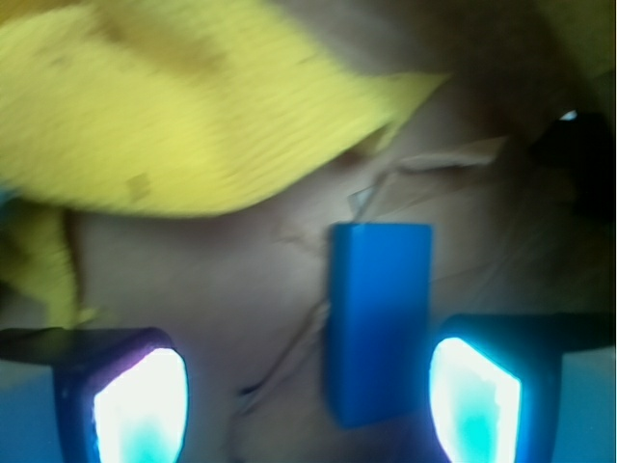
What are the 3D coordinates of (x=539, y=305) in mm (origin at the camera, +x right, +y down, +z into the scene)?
(88, 25, 108)

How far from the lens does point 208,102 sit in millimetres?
64

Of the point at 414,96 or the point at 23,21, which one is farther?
the point at 414,96

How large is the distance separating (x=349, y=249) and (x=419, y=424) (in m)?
0.079

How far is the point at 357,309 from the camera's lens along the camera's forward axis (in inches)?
3.59

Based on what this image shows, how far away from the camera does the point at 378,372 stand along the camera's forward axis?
0.093m

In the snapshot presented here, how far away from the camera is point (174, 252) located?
0.343 feet

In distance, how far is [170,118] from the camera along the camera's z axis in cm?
6.6

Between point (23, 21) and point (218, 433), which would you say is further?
point (218, 433)

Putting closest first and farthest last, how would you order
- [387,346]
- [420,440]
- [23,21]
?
1. [23,21]
2. [387,346]
3. [420,440]

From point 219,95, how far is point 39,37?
46 millimetres

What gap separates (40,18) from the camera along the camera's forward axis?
6.4cm

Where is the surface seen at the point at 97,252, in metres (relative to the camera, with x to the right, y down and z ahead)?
(-0.064, 0.005, 0.101)

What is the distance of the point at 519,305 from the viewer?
4.37 inches

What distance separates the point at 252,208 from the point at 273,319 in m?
0.039

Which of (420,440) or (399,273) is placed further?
(420,440)

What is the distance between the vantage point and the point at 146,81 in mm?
70

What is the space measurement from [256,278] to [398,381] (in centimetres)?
5.5

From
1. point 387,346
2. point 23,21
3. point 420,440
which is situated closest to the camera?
point 23,21

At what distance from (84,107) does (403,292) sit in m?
0.093

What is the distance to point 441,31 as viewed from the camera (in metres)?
0.102

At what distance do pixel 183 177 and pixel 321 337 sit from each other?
74 millimetres

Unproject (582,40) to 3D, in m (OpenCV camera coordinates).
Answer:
(0.064, -0.043, 0.060)
